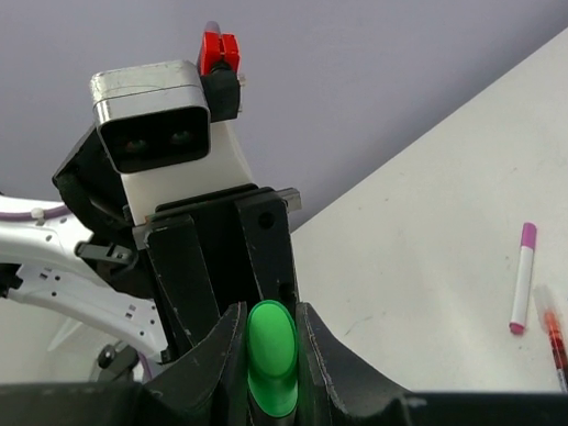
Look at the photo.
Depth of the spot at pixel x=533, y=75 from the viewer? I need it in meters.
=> ~0.59 metres
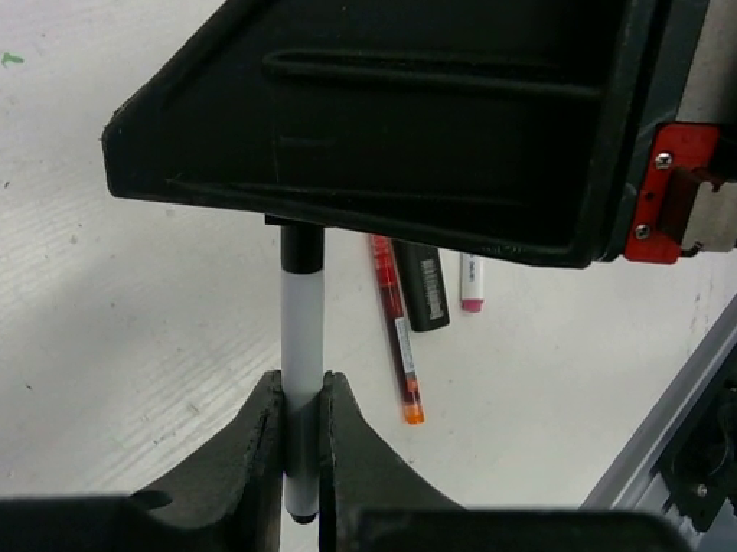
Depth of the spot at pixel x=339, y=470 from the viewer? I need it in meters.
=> ~0.08 metres
